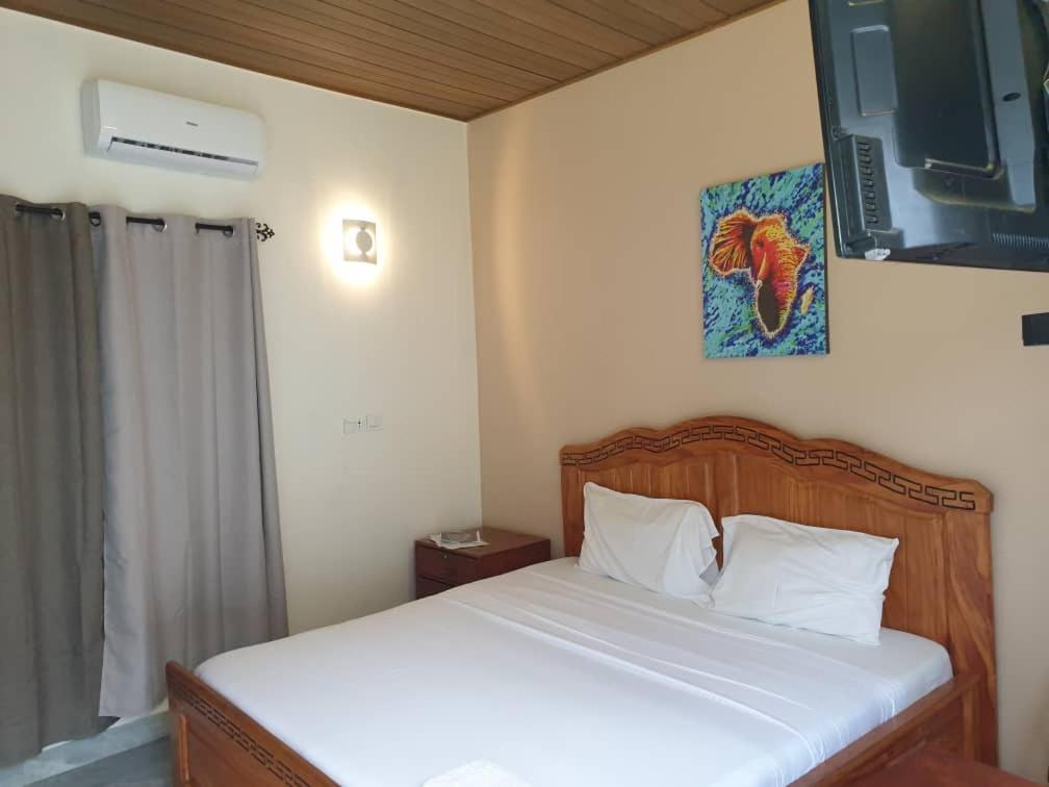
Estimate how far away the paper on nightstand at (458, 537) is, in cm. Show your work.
Endpoints: (428, 539), (481, 533)
True size ≈ 24.9 cm
Size in pixels = √((481 - 428)² + (539 - 533)²) = 53 px
Focal length ≈ 780 px
Distance from the camera = focal length · true size / size in pixels = 780 · 24.9 / 53 = 366.5 cm
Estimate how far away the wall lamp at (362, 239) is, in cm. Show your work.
Endpoints: (359, 219), (359, 263)
True size ≈ 20.2 cm
Size in pixels = 263 - 219 = 44 px
Distance from the camera = focal length · true size / size in pixels = 780 · 20.2 / 44 = 358.1 cm
